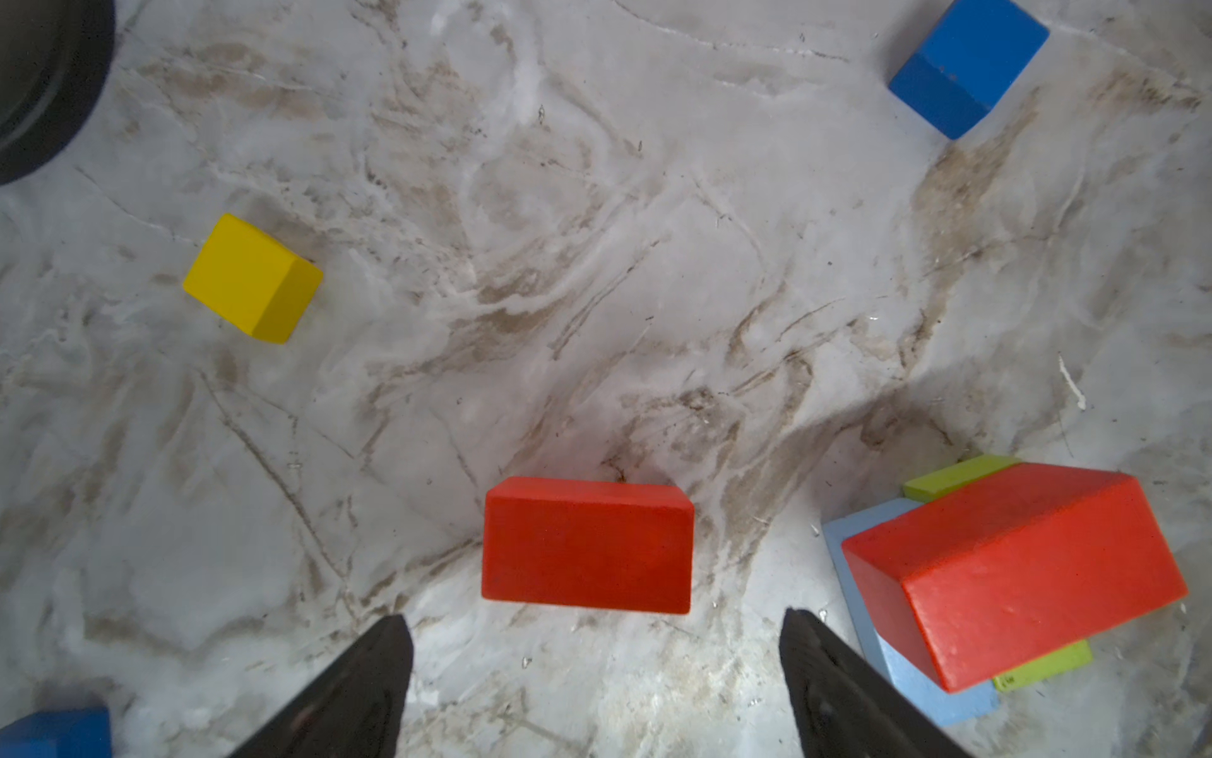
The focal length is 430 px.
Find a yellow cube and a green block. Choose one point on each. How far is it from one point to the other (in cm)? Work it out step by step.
Yellow cube: pixel (250, 280), depth ≈ 14.5 cm
Green block: pixel (928, 487), depth ≈ 13.5 cm
Offset across the image ≈ 23.1 cm
Depth offset = 14.5 - 13.5 = 1.0 cm
Straight-line distance = √(offset across the image² + depth offset²) = √(23.1² + 1.0²) = 23.1 cm
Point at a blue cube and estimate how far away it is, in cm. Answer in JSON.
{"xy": [982, 43], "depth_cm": 13.4}
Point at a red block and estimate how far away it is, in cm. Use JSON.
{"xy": [1033, 559], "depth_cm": 10.0}
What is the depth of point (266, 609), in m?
0.157
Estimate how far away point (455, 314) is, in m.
0.156
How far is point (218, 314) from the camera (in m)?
0.161
